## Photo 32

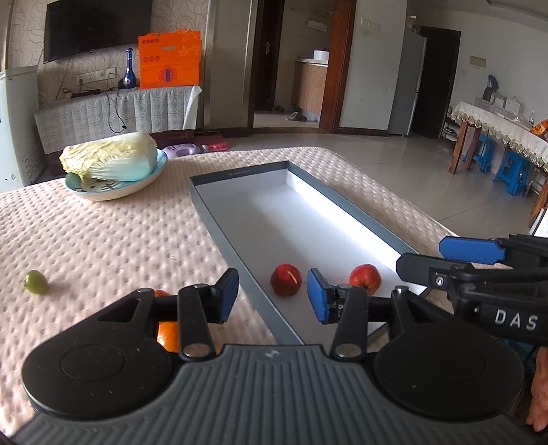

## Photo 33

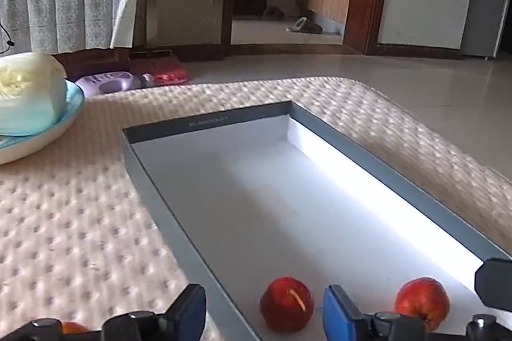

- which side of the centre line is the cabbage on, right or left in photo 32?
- Left
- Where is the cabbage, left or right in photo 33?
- Left
